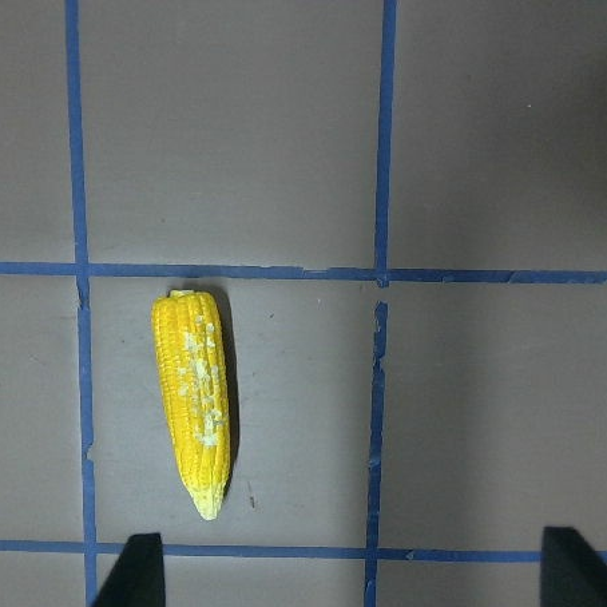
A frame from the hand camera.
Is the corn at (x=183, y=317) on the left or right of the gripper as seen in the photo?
Left.
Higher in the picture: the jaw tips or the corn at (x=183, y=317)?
The corn at (x=183, y=317).
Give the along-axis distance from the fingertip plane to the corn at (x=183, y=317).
312 millimeters.
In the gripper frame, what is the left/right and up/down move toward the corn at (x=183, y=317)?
Left: 100 millimeters / up: 29 millimeters.
